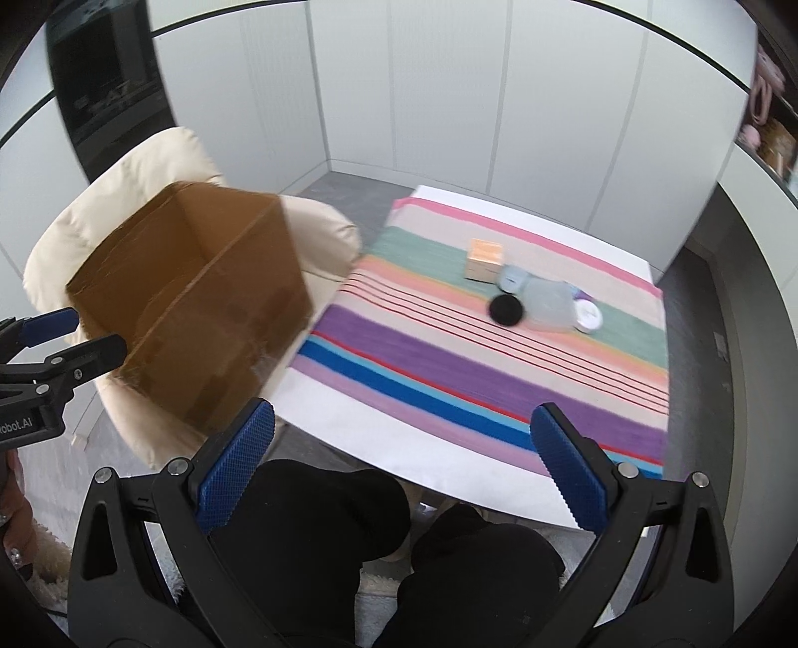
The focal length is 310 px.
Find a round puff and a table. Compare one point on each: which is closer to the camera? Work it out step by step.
Round puff: at (506, 309), depth ≈ 42.8 cm
Table: at (359, 413), depth ≈ 35.6 cm
Compare the depths: 35.6 < 42.8
Closer to the camera: table
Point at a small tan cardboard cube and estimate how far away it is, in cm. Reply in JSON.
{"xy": [482, 259], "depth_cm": 43.9}
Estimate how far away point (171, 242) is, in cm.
45.0
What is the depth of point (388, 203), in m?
1.365
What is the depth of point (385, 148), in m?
1.325
